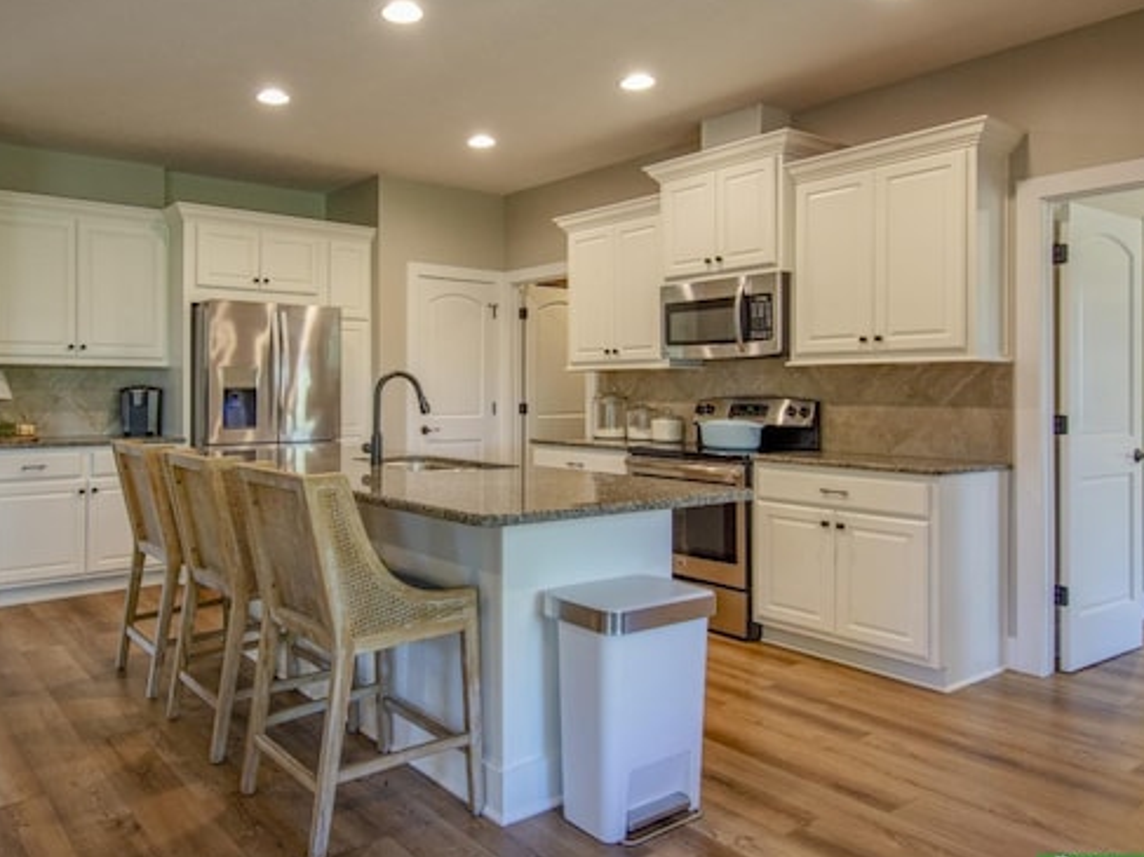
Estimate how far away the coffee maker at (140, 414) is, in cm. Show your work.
Opposite edges: (140, 385), (140, 437)
Physical size ≈ 32.2 cm
Apparent size = 437 − 385 = 52 px
Focal length ≈ 890 px
Distance from the camera = focal length × physical size ÷ apparent size = 890 × 32.2 ÷ 52 = 551.1 cm
